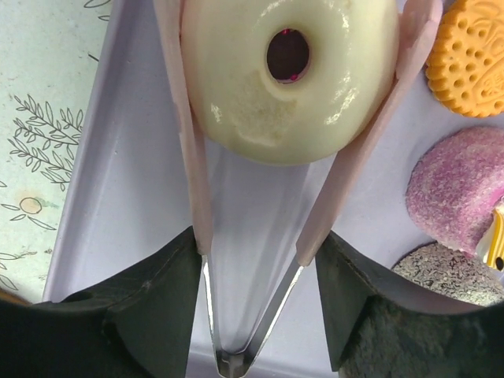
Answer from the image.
1. which direction does the tray near 126,213 need to be dragged to reach the orange biscuit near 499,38, right or left?
Right.
2. Which way across the photo must the tray near 126,213 be dragged so that it reaches the cream doughnut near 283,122? Answer right or left.
Right.
3. To get to the orange biscuit, does the cream doughnut need to travel up or down in the frame?
Up.
4. If the cream doughnut were slid to the tray near 126,213, which way would it move in the image, down or up?
Down.
